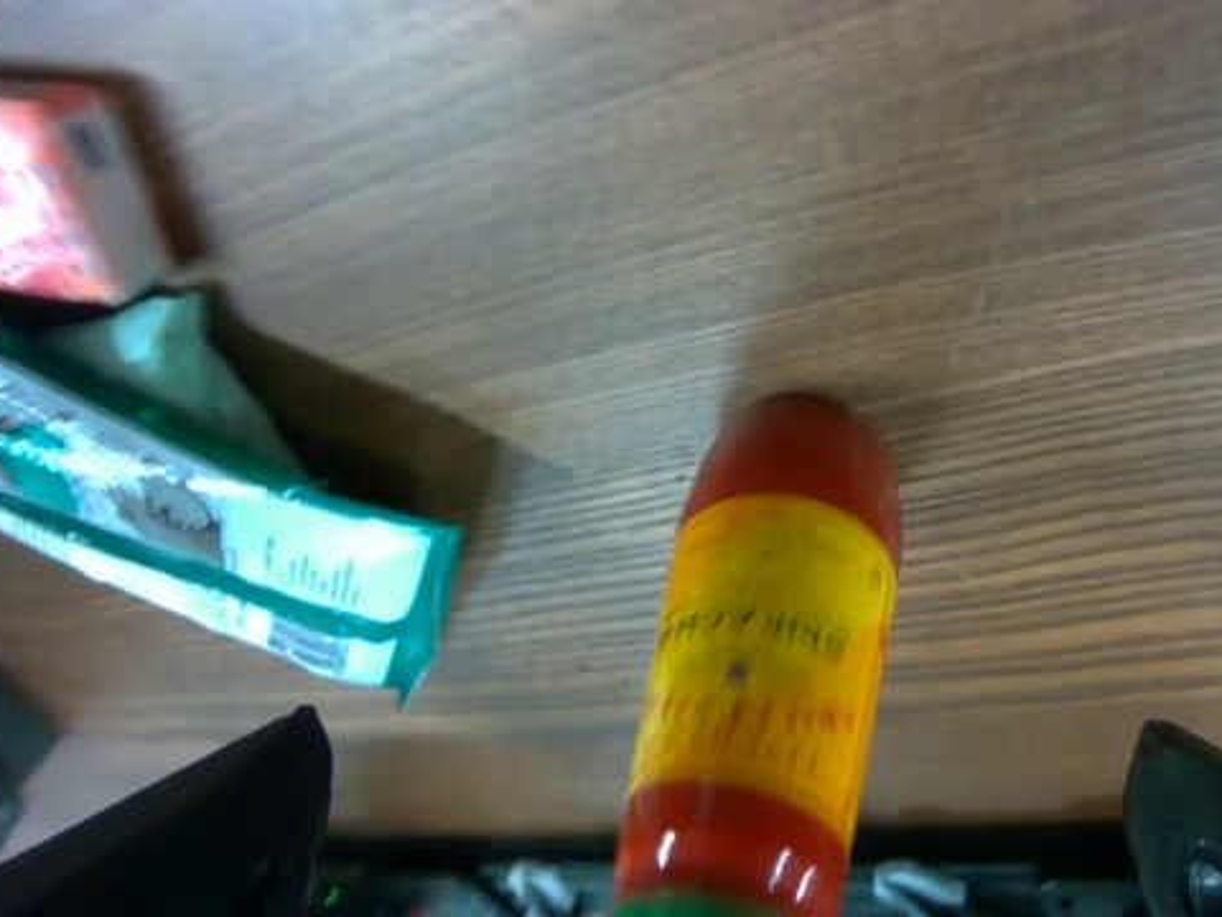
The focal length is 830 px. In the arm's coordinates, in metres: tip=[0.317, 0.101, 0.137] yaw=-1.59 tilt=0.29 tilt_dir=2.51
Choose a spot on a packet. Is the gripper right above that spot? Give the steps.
Packet: at (133, 485)
Spot straight below the gripper: (829, 242)
Offset right in the picture ≈ -0.199 m
Offset up in the picture ≈ -0.073 m
Picture right, in the arm's axes = (cos(yaw), sin(yaw)) = (cos(-1.59), sin(-1.59)) = (-0.019, -1.000)
Picture up, in the arm's axes = (-sin(yaw), cos(yaw)) = (1.000, -0.019)
Move = offset right · picture right + offset up · picture up = -0.199 · (-0.019, -1.000) + (-0.073) · (1.000, -0.019) = (-0.069, 0.200) m
Target = tip + move = (0.317, 0.101) + (-0.069, 0.200) = (0.248, 0.301) m
Distance to move = √((-0.069)² + 0.200²) = 0.212 m
Lined up (within 0.02 m)? 0.212 ≥ 0.02, so no
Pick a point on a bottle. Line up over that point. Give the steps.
Bottle: at (777, 607)
Spot straight below the gripper: (829, 242)
Offset right in the picture ≈ 0.000 m
Offset up in the picture ≈ -0.049 m
Picture right, in the arm's axes = (cos(yaw), sin(yaw)) = (cos(-1.59), sin(-1.59)) = (-0.019, -1.000)
Picture up, in the arm's axes = (-sin(yaw), cos(yaw)) = (1.000, -0.019)
Move = offset right · picture right + offset up · picture up = 0.000 · (-0.019, -1.000) + (-0.049) · (1.000, -0.019) = (-0.049, 0.001) m
Target = tip + move = (0.317, 0.101) + (-0.049, 0.001) = (0.268, 0.102) m
Distance to move = √((-0.049)² + 0.001²) = 0.049 m
Lined up before moving (within 0.02 m)? 0.049 ≥ 0.02, so no
